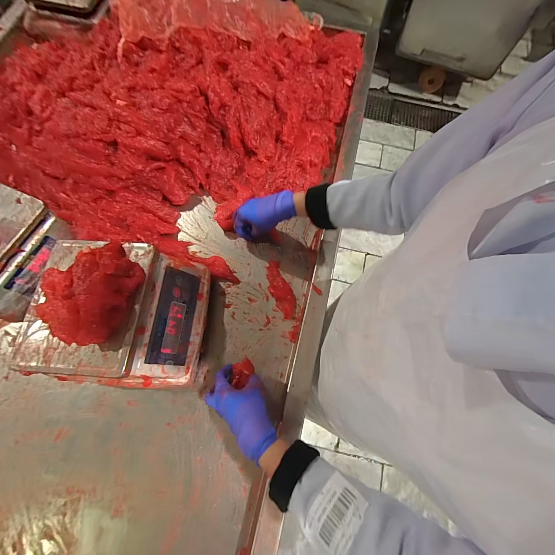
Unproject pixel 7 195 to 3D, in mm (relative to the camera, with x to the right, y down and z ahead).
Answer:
(-516, -156, 508)

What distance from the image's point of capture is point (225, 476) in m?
0.448

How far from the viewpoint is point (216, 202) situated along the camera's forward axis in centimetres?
63.4

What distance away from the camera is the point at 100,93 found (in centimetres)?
56.5

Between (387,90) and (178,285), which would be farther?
(387,90)

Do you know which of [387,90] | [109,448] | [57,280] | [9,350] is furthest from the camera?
[387,90]

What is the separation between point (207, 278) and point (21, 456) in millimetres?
451

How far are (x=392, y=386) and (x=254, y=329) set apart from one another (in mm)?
346

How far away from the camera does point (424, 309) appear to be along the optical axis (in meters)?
0.187

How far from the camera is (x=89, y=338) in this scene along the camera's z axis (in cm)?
35.7

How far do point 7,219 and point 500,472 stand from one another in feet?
2.443

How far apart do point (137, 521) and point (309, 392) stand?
35.9 centimetres

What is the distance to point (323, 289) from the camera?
0.518 m

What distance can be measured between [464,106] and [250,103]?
6.611ft

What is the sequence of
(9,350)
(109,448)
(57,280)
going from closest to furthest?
(57,280) < (109,448) < (9,350)

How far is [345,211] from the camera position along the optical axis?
1.400 feet

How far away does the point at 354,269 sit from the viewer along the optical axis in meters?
1.435

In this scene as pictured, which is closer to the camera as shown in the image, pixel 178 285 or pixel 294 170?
pixel 178 285

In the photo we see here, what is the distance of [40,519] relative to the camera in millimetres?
436

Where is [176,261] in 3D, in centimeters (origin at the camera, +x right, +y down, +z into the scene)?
(-18.2, -2.8, 47.5)

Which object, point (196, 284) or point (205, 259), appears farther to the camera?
point (205, 259)

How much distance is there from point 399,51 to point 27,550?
97.90 inches

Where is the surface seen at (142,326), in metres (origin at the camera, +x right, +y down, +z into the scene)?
(-0.208, 0.076, 0.405)
